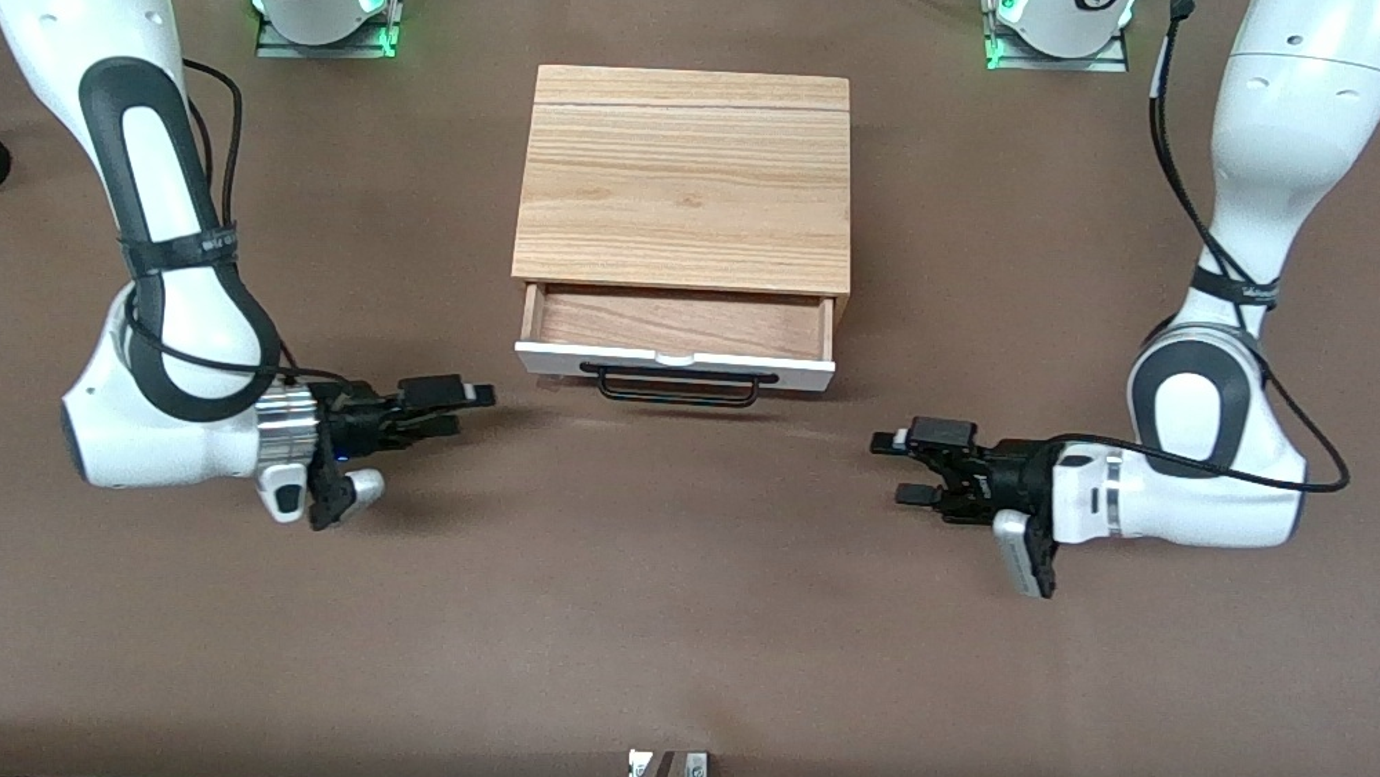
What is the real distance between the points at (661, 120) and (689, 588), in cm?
52.5
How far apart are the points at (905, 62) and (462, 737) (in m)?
1.031
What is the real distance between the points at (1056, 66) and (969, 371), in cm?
47.8
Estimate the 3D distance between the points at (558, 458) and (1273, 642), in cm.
83.8
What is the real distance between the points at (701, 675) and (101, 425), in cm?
63.5
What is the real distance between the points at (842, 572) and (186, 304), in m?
0.725
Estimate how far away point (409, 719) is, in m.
0.981
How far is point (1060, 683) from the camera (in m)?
0.989
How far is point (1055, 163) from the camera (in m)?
1.203
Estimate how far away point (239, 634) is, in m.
1.012
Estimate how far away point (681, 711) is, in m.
0.985
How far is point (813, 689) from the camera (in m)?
0.996
